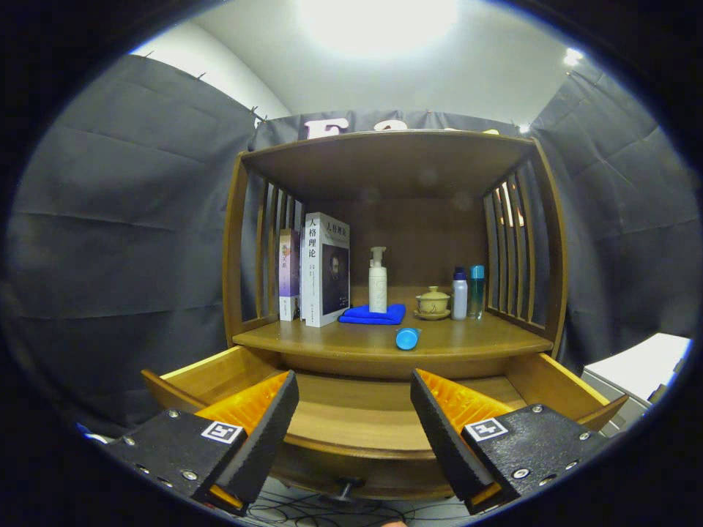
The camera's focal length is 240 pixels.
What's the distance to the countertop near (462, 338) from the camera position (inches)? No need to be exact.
14 in.
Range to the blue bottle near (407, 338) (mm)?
321 mm.
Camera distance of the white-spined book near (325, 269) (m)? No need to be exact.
0.51 m.
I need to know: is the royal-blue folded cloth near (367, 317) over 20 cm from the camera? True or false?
True.
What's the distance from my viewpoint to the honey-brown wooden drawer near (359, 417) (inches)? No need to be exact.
11 in.
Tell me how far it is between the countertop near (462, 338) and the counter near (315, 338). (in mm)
255 mm.
